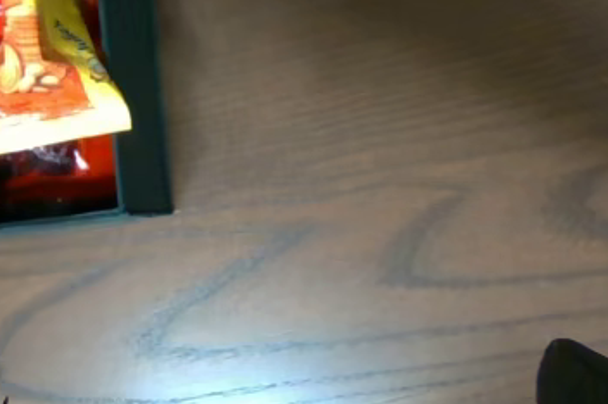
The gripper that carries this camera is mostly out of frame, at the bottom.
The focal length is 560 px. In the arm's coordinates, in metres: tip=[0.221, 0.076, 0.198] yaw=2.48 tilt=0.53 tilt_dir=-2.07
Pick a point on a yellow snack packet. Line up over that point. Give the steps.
Yellow snack packet: pixel (50, 102)
Where the gripper would land: (296, 280)
Gap right in the picture ≈ -0.092 m
Gap up in the picture ≈ 0.076 m
Picture right, in the arm's axes = (cos(yaw), sin(yaw)) = (cos(2.48), sin(2.48)) = (-0.789, 0.614)
Picture up, in the arm's axes = (-sin(yaw), cos(yaw)) = (-0.614, -0.789)
Move = gap right * picture right + gap up * picture up = -0.092 * (-0.789, 0.614) + 0.076 * (-0.614, -0.789) = (0.026, -0.116) m
Target = tip + move = (0.221, 0.076) + (0.026, -0.116) = (0.247, -0.040) m
Distance to move = sqrt(0.026^2 + (-0.116)^2) = 0.119 m
Lined up before the move (within 0.02 m)? 0.119 >= 0.02, so no
